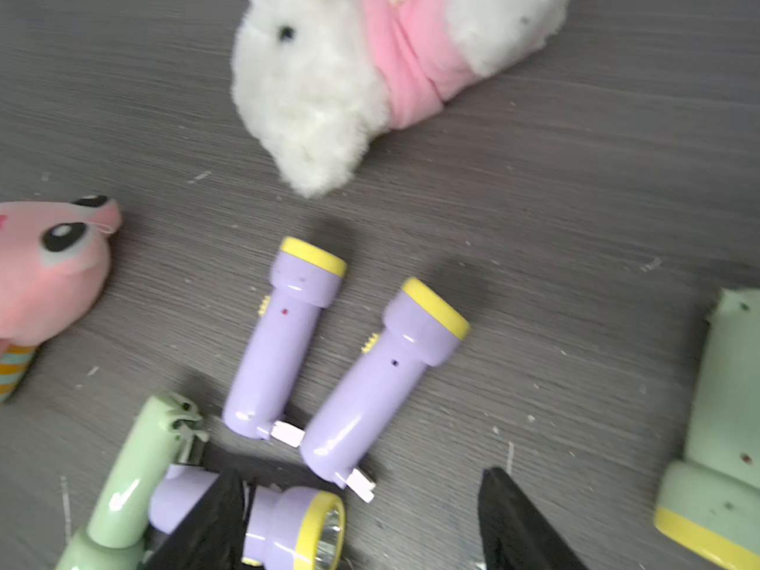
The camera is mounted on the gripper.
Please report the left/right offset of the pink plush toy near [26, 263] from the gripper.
left 24 centimetres
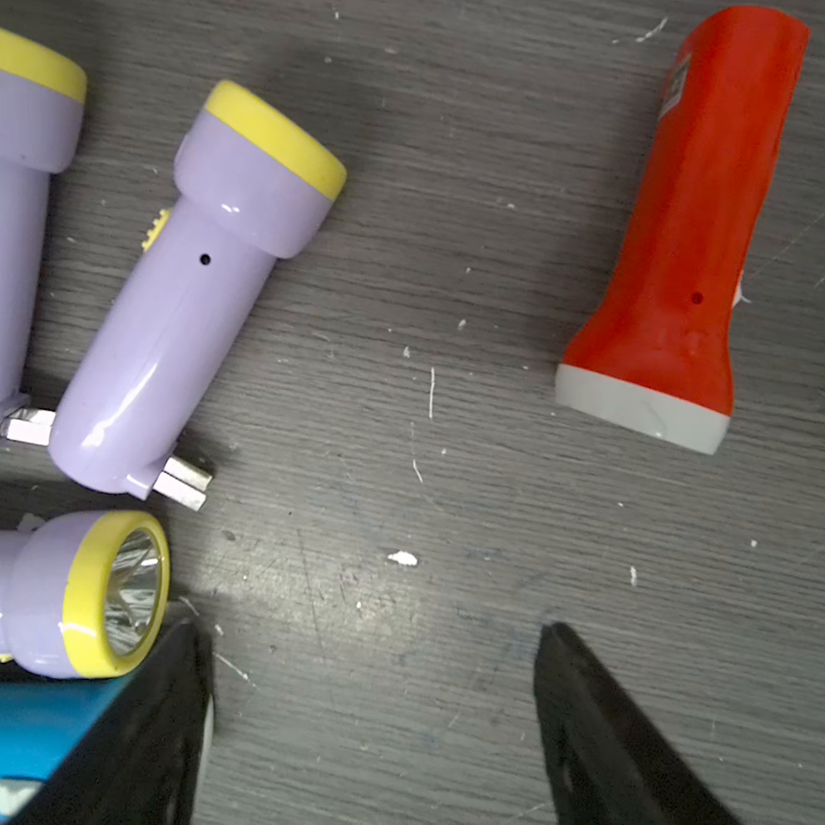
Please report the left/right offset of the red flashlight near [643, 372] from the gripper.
right 7 centimetres
